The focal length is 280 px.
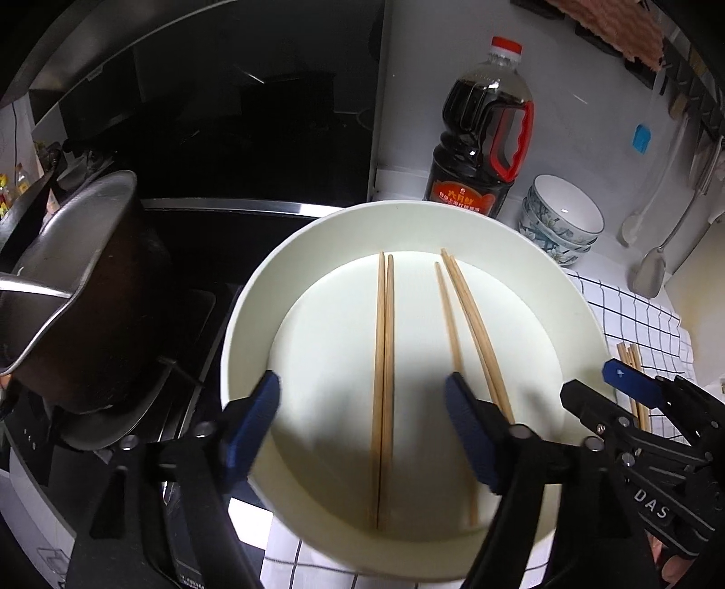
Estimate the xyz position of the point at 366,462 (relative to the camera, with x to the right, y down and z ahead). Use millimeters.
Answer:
(3, 107, 166)

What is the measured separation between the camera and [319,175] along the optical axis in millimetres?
312

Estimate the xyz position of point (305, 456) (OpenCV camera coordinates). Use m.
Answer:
(-0.039, 0.104, 0.165)

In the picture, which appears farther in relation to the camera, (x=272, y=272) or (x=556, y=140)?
(x=556, y=140)

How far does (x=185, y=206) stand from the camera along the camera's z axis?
0.360m

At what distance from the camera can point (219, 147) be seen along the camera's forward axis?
0.288m

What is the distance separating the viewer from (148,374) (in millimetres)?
157

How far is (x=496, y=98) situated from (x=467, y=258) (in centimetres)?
17.2

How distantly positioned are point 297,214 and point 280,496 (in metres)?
0.324

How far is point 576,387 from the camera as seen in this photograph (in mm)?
116

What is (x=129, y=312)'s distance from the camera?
5.00 inches

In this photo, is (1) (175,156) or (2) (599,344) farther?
(1) (175,156)

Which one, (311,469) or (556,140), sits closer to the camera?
(311,469)

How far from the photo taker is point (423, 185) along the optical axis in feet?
1.222

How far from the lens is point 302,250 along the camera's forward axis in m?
0.216

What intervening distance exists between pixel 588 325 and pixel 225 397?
28.0 centimetres

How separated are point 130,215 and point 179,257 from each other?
20.1cm

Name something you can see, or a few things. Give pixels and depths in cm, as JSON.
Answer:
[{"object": "plate", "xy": [254, 290], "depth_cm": 17.8}]
